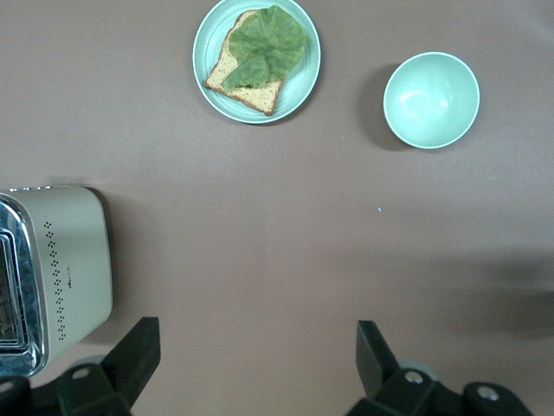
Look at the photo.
Measured at the fingertips, my distance to the toaster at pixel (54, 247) is 0.408 m.
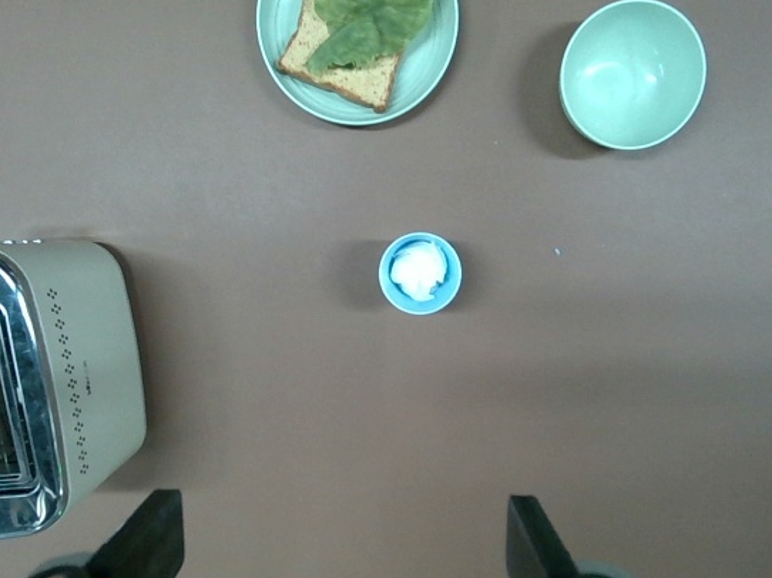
Measured at the fingertips, my distance to the toaster is 0.393 m.
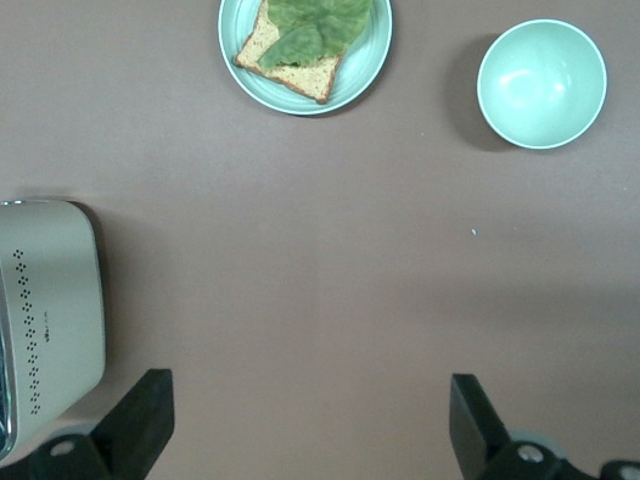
Measured at the fingertips, my distance to the toaster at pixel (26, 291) is 0.417 m.
